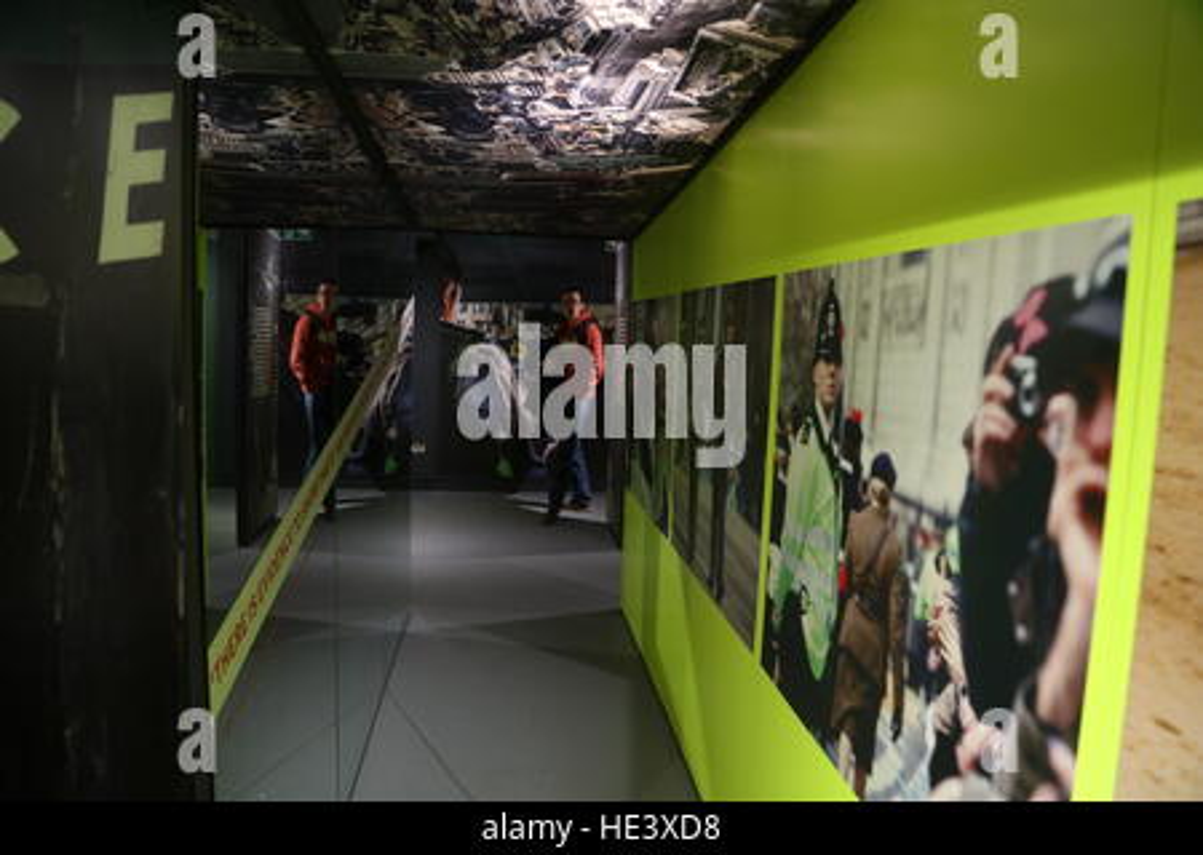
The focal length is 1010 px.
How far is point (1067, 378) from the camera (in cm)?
150.4
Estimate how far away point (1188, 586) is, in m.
1.333
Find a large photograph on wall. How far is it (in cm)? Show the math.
Position in the image: (945, 508)
Edge pixels: (912, 797), (977, 241)
Size in pixels = sqrt((977 - 912)^2 + (797 - 241)^2) = 560 px
Real size ≈ 100.0 cm
Depth = focal length * real size / size in pixels = 1010 * 100.0 / 560 = 180.4 cm
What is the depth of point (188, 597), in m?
1.632
